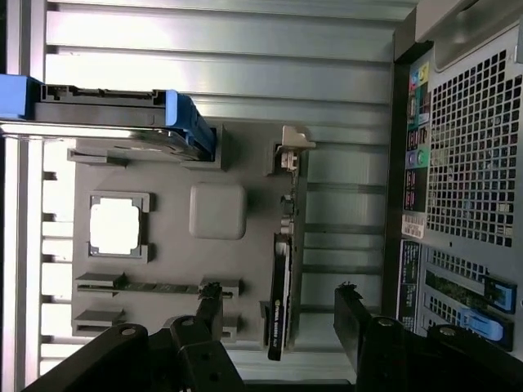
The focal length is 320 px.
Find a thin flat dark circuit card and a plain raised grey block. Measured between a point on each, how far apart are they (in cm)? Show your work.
Thin flat dark circuit card: at (279, 303), depth ≈ 23.2 cm
Plain raised grey block: at (216, 210), depth ≈ 16.4 cm
Offset in the image plane ≈ 7.8 cm
Depth offset = 23.2 − 16.4 = 6.8 cm
Distance = √(offset in the image plane² + depth offset²) = √(7.8² + 6.8²) = 10.3 cm
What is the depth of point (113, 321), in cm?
28.8
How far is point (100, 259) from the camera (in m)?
0.29
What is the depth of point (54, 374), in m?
0.08
